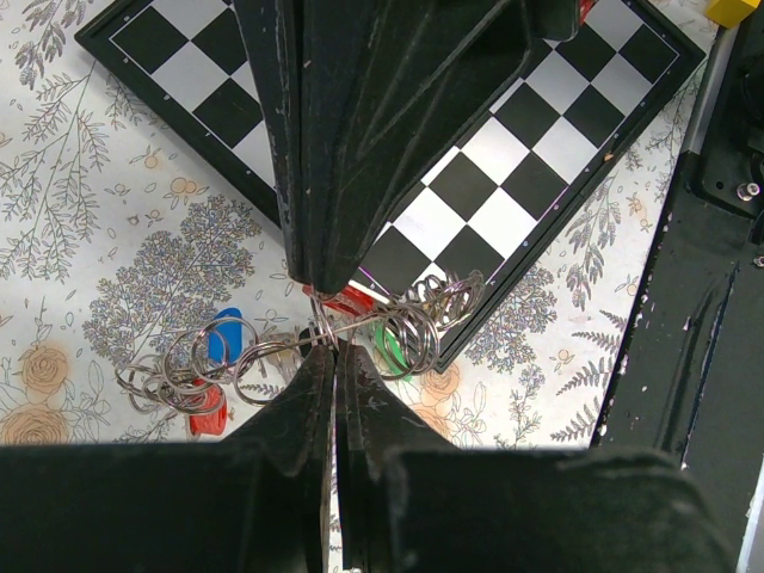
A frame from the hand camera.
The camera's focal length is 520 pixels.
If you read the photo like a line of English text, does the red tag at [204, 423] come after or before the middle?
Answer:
before
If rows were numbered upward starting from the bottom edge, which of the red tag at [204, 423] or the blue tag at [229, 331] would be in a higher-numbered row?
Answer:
the blue tag
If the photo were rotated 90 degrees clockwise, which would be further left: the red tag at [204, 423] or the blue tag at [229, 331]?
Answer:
the red tag
